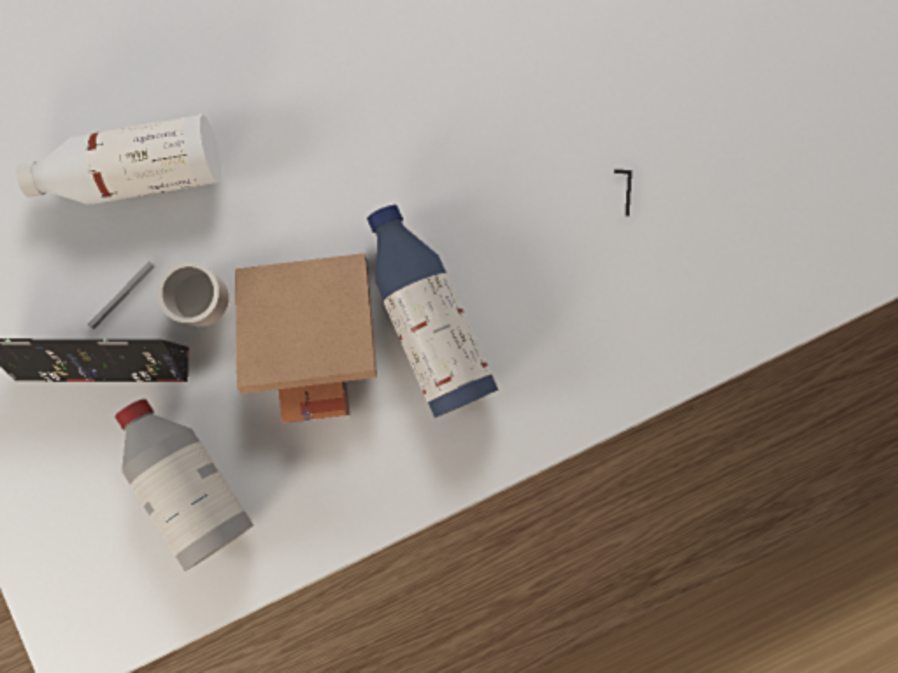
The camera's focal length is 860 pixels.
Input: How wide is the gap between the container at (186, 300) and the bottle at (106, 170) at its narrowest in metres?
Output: ~0.069 metres
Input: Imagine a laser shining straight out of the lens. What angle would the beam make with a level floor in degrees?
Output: ~84°
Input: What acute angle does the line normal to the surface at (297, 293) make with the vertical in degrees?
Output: ~18°
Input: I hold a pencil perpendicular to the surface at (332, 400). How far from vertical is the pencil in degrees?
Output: ~0°
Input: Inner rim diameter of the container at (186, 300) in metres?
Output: ~0.046 metres
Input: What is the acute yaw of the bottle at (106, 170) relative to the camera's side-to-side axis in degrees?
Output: ~10°
